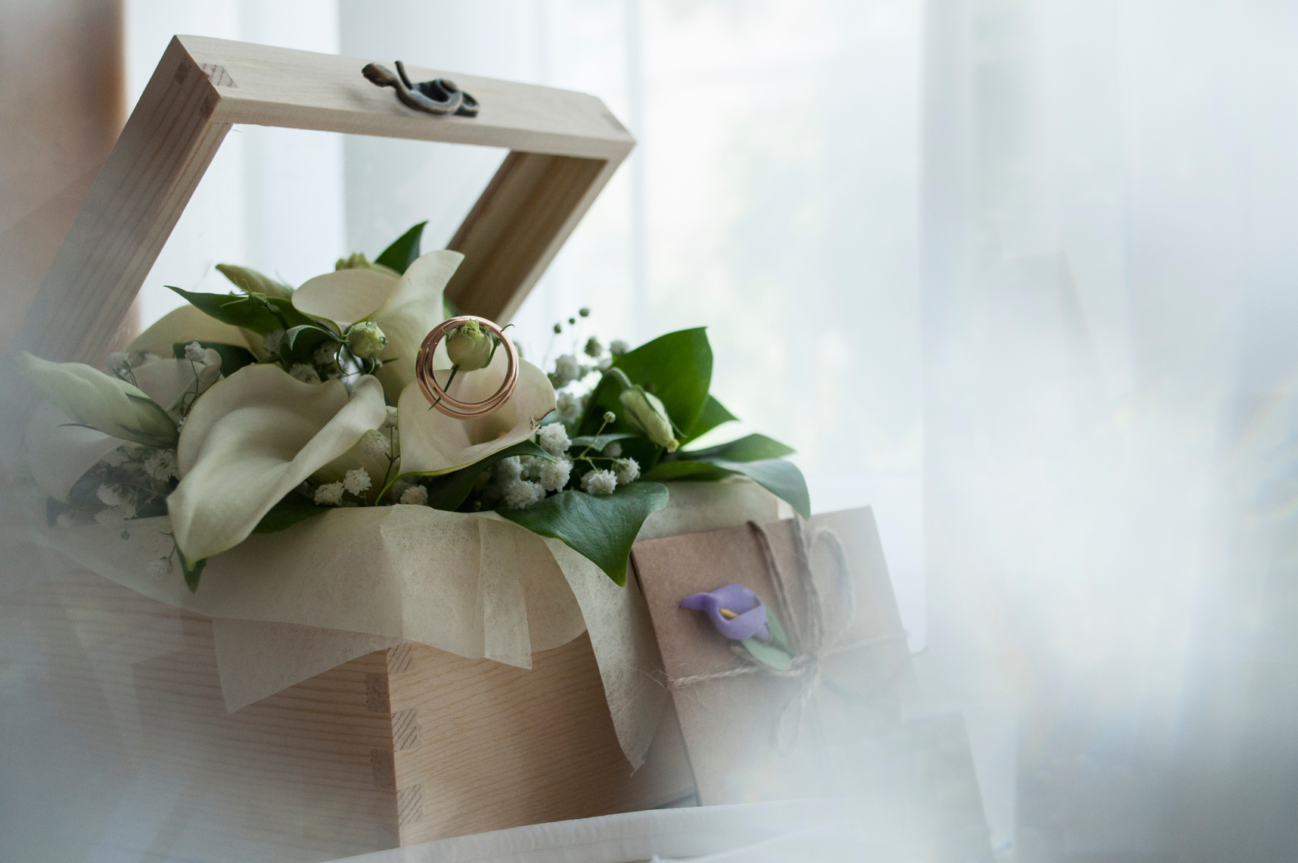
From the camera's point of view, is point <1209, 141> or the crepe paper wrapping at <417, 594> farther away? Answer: point <1209, 141>
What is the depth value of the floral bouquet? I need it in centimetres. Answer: 25.0
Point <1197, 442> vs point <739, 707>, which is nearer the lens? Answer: point <739, 707>
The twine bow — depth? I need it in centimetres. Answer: 30.7
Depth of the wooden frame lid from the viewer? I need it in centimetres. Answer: 27.8
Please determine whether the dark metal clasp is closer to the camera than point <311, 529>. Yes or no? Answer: no
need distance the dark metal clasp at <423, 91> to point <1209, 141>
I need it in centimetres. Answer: 22.8
